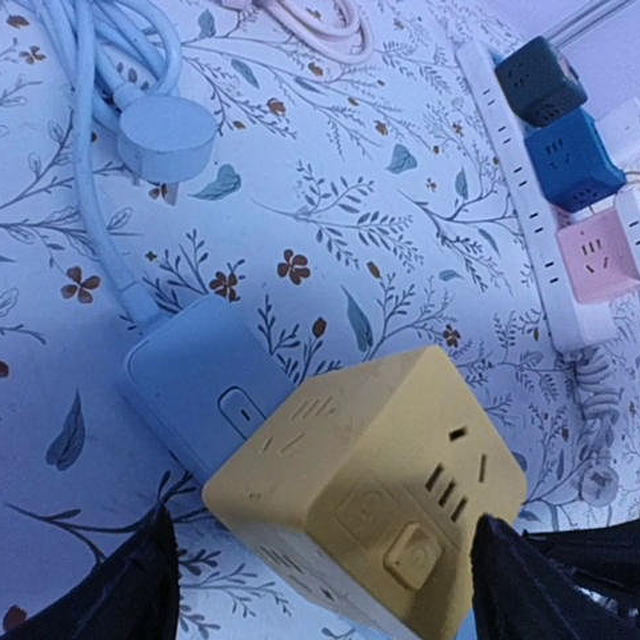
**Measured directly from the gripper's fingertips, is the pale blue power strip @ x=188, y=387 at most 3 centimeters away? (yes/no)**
No.

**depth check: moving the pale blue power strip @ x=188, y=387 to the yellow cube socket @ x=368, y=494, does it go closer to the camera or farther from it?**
Closer.

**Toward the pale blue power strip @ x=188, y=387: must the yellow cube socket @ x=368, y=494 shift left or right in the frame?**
Left.

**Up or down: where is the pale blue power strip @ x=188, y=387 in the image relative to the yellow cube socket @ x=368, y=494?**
Up.

